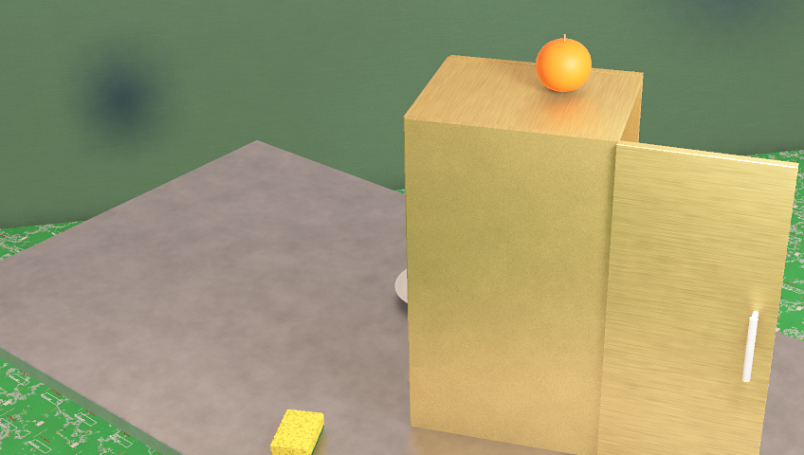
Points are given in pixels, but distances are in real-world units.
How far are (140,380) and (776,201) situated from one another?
110.2 centimetres

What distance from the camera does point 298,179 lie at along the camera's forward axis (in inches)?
114.00

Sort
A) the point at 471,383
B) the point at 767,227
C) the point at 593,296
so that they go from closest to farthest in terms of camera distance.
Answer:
the point at 767,227
the point at 593,296
the point at 471,383

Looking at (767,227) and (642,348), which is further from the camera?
(642,348)

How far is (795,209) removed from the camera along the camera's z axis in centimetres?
458.9

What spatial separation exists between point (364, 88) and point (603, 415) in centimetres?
273.1

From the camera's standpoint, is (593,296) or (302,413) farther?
(302,413)

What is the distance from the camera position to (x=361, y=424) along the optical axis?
212.8cm

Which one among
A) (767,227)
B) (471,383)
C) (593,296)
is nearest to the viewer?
(767,227)

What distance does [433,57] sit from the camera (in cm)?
456.6

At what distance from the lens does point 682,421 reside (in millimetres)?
1946

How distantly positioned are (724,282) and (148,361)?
3.329 ft

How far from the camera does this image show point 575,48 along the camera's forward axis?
1.894m

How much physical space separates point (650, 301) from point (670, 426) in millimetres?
212

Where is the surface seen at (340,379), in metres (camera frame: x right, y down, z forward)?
(-0.103, 0.256, 2.236)

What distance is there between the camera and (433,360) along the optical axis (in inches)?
80.53

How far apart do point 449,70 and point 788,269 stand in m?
2.539

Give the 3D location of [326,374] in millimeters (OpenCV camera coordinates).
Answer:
(-128, 250, 2249)

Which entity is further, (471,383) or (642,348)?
(471,383)

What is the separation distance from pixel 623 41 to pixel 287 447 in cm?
296.3

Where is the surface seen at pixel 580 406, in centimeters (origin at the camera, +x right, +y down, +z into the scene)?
(27.0, 27.0, 200.4)

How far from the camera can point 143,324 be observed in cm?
239.9

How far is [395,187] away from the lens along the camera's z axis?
4781 mm
